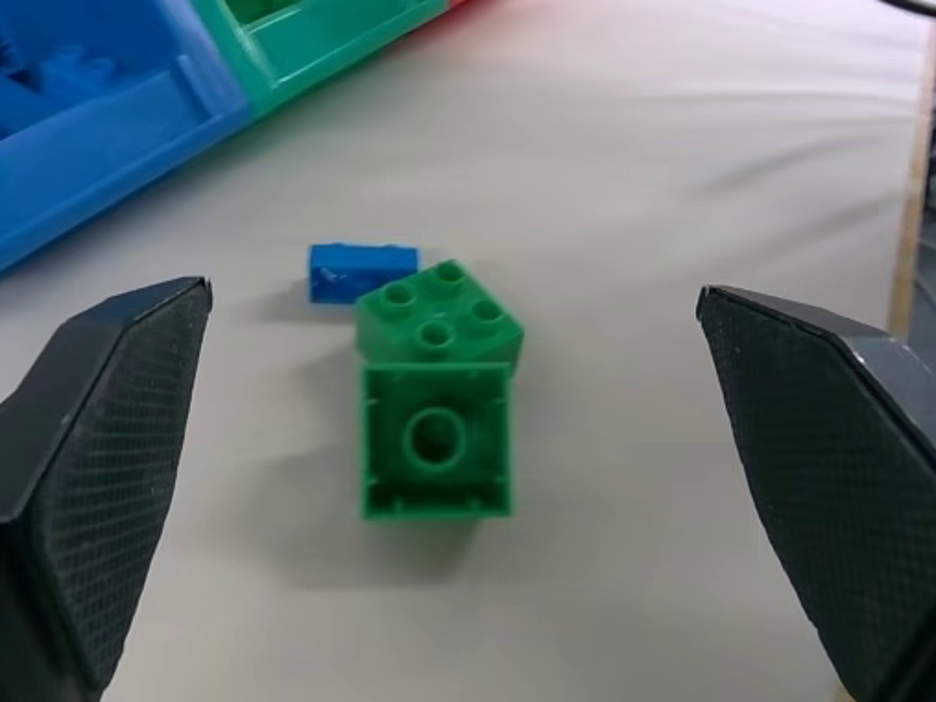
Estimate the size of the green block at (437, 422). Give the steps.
Real span ≈ 3.1 cm
Edges: (437, 364), (437, 518)
Span in the image = 518 - 364 = 154 px
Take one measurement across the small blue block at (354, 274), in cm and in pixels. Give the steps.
Real span ≈ 2.9 cm
Edges: (309, 274), (412, 274)
Span in the image = 412 - 309 = 103 px
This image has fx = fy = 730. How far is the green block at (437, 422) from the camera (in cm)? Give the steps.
Depth = focal length · real span / span in the image = 730 · 3.1 / 154 = 14.7 cm
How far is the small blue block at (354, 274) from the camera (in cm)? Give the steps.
Depth = focal length · real span / span in the image = 730 · 2.9 / 103 = 20.6 cm
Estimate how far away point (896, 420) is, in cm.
6.5
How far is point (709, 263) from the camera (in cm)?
23.2
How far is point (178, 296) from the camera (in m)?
0.091
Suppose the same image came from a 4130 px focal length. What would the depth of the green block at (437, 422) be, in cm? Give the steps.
Depth = focal length · real span / span in the image = 4130 · 3.1 / 154 = 83.1 cm
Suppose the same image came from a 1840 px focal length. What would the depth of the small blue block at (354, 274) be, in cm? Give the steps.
Depth = focal length · real span / span in the image = 1840 · 2.9 / 103 = 51.8 cm
